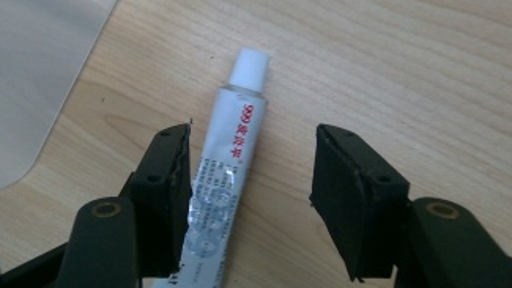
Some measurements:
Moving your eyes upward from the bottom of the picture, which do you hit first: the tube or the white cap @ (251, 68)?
the tube
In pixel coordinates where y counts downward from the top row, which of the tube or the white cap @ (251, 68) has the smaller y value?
the white cap
